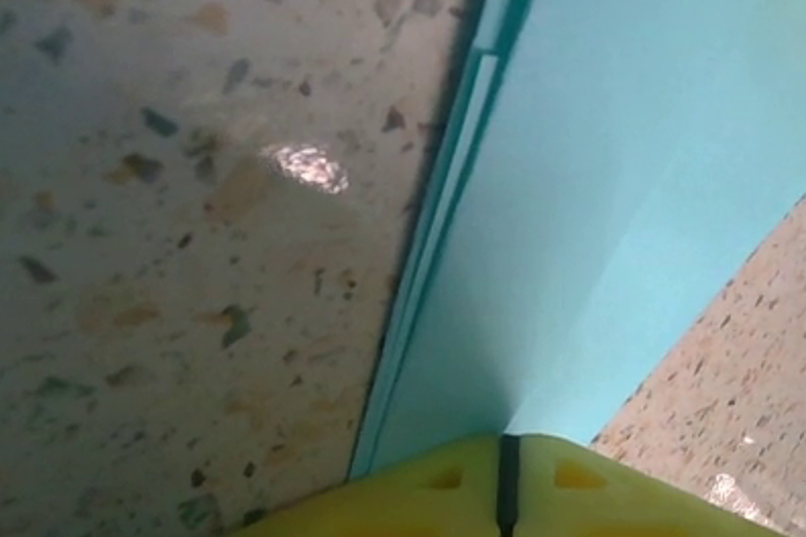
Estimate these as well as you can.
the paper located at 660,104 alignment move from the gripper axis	Right 1.7 cm / up 4.0 cm.
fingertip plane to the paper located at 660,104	1.6 cm.
